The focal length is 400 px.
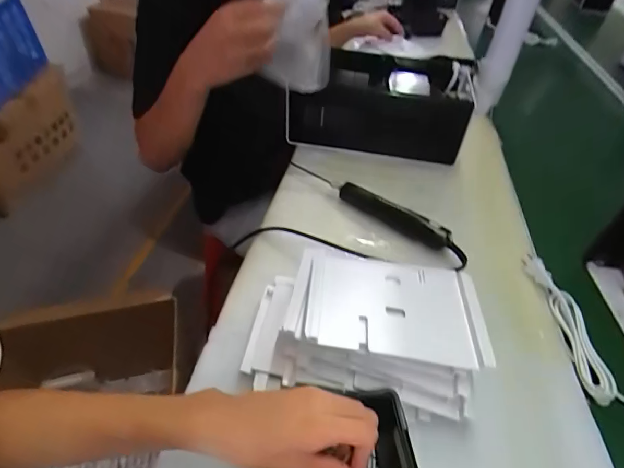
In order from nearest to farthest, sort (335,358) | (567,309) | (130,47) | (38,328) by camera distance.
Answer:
(335,358) → (567,309) → (38,328) → (130,47)

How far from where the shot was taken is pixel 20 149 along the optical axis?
1.545m

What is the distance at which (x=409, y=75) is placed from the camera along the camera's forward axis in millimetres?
770

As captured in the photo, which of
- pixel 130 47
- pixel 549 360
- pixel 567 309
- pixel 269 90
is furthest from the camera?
pixel 130 47

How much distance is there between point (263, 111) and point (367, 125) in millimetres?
227

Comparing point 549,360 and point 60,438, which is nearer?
point 60,438

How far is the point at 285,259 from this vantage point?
0.561m

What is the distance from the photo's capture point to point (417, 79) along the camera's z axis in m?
0.788

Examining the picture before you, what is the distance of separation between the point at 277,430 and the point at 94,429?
0.531 ft

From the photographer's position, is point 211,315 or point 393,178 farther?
point 211,315

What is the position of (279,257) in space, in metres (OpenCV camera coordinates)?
(-0.046, 0.033, 0.572)

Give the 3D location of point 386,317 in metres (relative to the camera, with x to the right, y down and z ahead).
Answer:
(0.081, 0.090, 0.429)

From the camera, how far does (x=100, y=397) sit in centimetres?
35.6

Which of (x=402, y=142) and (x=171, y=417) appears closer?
(x=171, y=417)

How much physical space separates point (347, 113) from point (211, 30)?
0.890ft

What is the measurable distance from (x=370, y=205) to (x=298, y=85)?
0.219m

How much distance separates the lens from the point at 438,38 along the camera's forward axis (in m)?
1.256

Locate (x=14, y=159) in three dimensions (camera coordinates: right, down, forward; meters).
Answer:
(-1.152, -0.288, 1.536)

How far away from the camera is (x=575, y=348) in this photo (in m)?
0.503

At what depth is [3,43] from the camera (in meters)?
1.543

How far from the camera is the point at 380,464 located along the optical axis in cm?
38.4

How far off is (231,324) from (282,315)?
0.214ft

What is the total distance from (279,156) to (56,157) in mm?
1291
